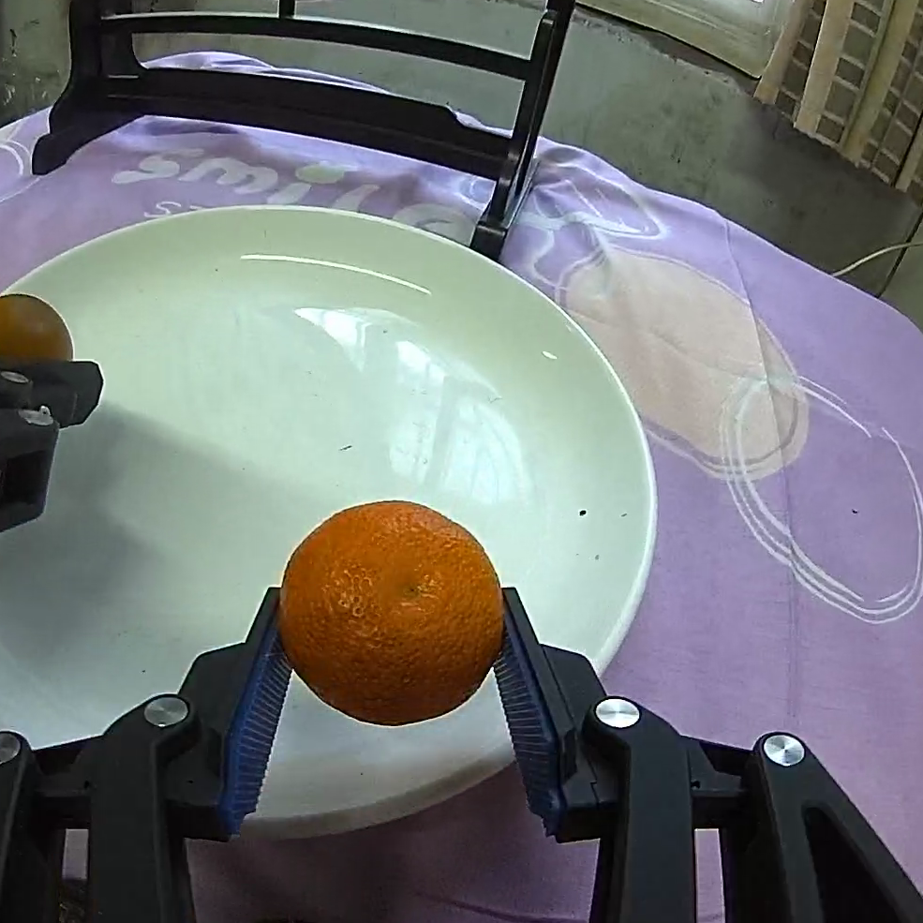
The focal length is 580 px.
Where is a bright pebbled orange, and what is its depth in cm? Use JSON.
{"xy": [391, 612], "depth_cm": 10.0}
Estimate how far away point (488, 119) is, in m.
0.844
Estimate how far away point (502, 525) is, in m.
0.187
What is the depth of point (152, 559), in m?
0.162
